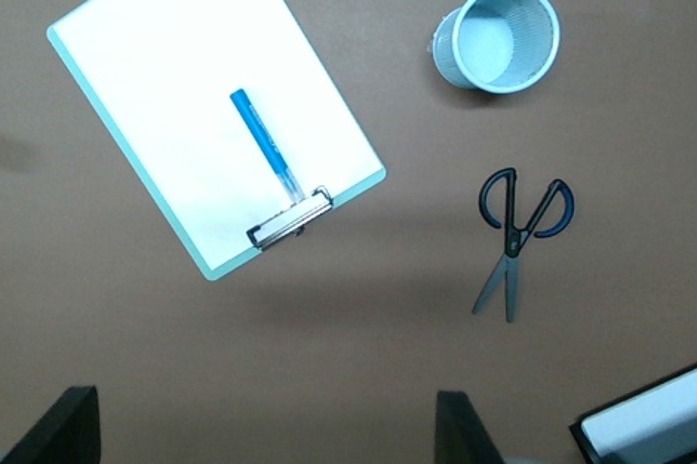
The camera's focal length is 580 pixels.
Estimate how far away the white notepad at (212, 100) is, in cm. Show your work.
Physical size: about 22.0 cm
Endpoints: (126, 154), (307, 41)
Size in pixels = sqrt((307 - 126)^2 + (154 - 41)^2) = 213 px
Depth = focal length * physical size / size in pixels = 580 * 22.0 / 213 = 59.9 cm
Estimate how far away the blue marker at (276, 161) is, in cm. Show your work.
Physical size: about 12.8 cm
Endpoints: (236, 92), (300, 201)
Size in pixels = sqrt((300 - 236)^2 + (201 - 92)^2) = 126 px
Depth = focal length * physical size / size in pixels = 580 * 12.8 / 126 = 58.9 cm
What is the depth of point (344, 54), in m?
0.58
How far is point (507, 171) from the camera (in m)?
0.59
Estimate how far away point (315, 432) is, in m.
0.64
